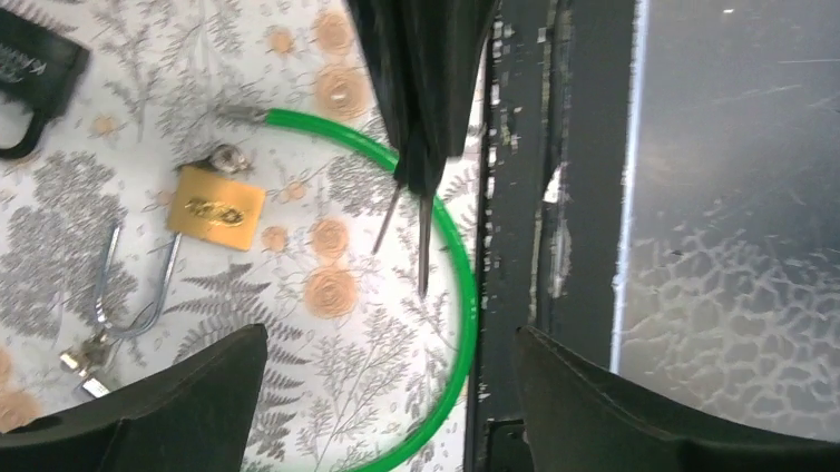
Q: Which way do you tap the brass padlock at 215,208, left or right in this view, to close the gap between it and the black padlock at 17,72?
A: Left.
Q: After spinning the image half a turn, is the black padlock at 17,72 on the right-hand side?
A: Yes.
